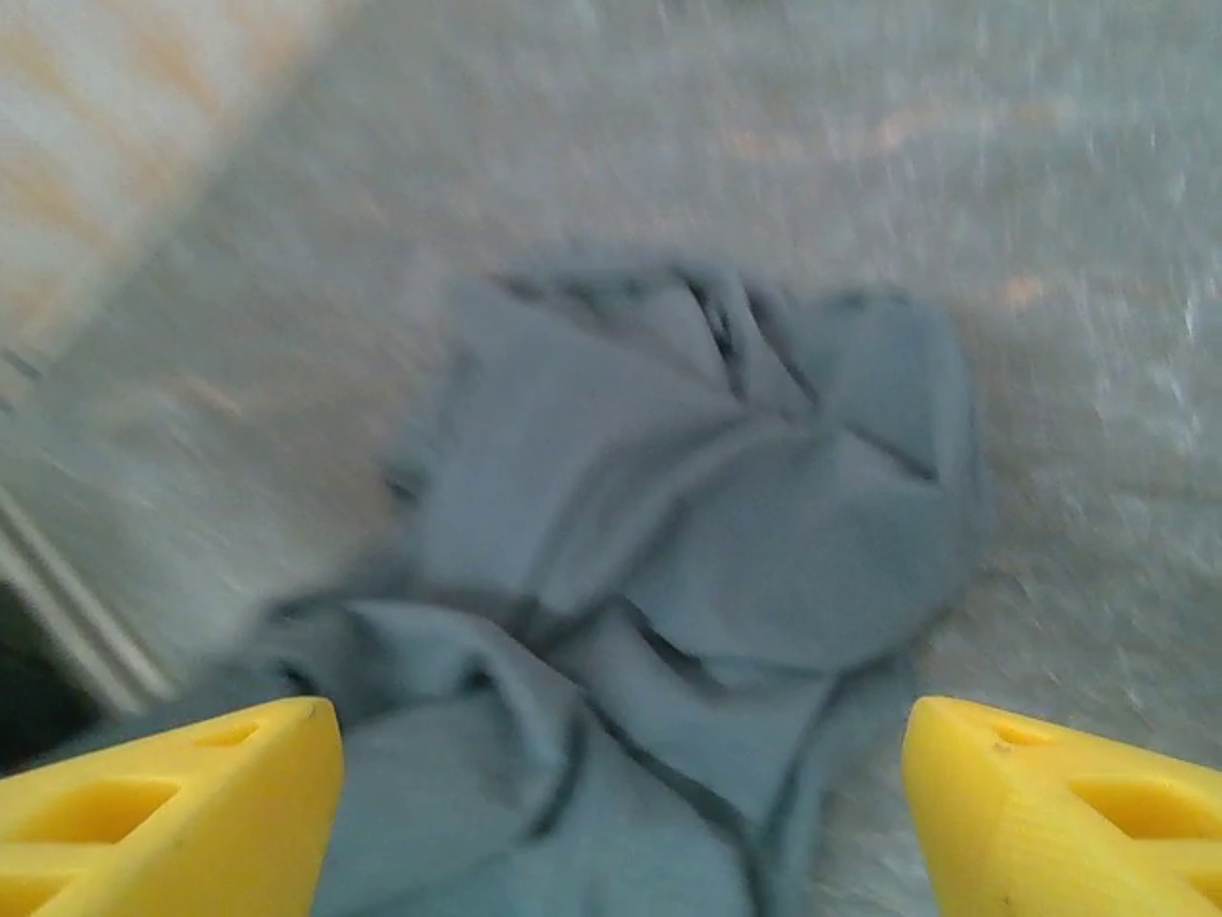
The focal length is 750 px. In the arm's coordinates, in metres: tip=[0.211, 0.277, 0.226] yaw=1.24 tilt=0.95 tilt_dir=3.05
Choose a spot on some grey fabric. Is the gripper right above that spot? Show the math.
Grey fabric: pixel (690, 486)
Where the gripper would land: (782, 784)
Gap right in the picture ≈ -0.020 m
Gap up in the picture ≈ 0.094 m
Picture right, in the arm's axes = (cos(yaw), sin(yaw)) = (cos(1.24), sin(1.24)) = (0.325, 0.946)
Picture up, in the arm's axes = (-sin(yaw), cos(yaw)) = (-0.946, 0.325)
Move = gap right × picture right + gap up × picture up = -0.020 × (0.325, 0.946) + 0.094 × (-0.946, 0.325) = (-0.095, 0.012) m
Goal = tip + move = (0.211, 0.277) + (-0.095, 0.012) = (0.116, 0.289) m
Length of the move = √((-0.095)² + 0.012²) = 0.096 m
Lined up (within 0.02 m)? 0.096 ≥ 0.02, so no
